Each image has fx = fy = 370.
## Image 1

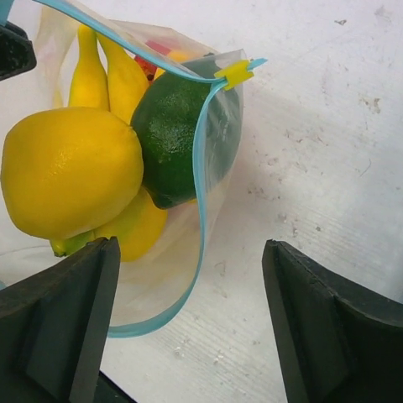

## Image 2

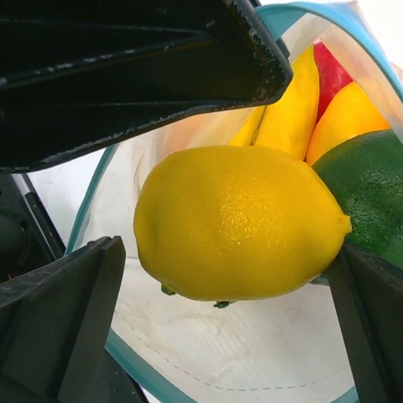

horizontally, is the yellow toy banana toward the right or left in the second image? right
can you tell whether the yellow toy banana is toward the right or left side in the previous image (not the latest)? left
